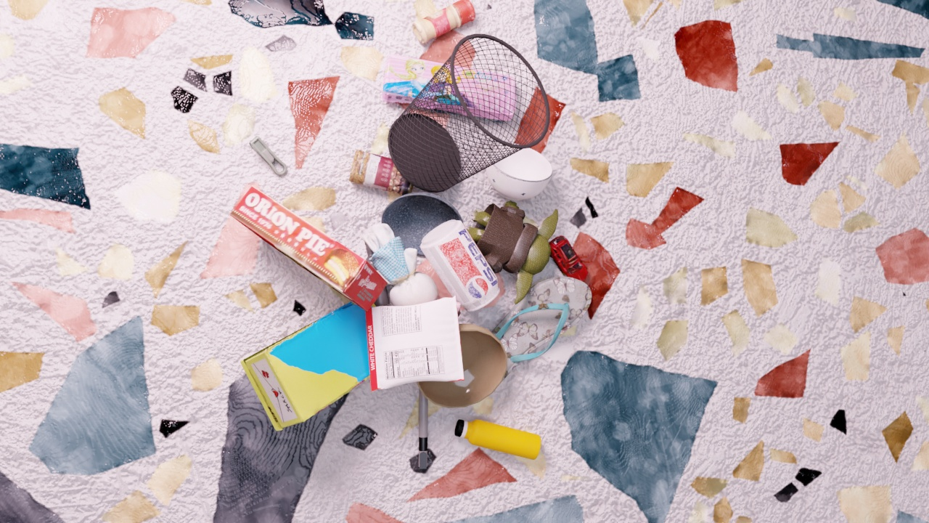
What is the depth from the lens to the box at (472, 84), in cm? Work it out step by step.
Edges: (384, 76), (515, 99)
True size parallel to the image plane ≈ 23.2 cm
Apparent size = √((515 − 384)² + (99 − 76)²) = 133 px
Focal length ≈ 670 px
Depth = focal length × true size ÷ apparent size = 670 × 23.2 ÷ 133 = 116.9 cm
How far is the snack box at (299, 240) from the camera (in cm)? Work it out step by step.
Edges: (240, 197), (380, 294)
True size parallel to the image plane ≈ 26.2 cm
Apparent size = √((380 − 240)² + (294 − 197)²) = 170 px
Depth = focal length × true size ÷ apparent size = 670 × 26.2 ÷ 170 = 103.3 cm
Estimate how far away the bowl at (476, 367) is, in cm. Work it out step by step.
Edges: (490, 331), (439, 405)
True size parallel to the image plane ≈ 14.8 cm
Apparent size = √((490 − 439)² + (405 − 331)²) = 90 px
Depth = focal length × true size ÷ apparent size = 670 × 14.8 ÷ 90 = 110.2 cm
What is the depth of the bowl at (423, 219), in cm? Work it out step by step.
Edges: (404, 247), (454, 207)
True size parallel to the image plane ≈ 10.7 cm
Apparent size = √((454 − 404)² + (247 − 207)²) = 64 px
Depth = focal length × true size ÷ apparent size = 670 × 10.7 ÷ 64 = 112.0 cm
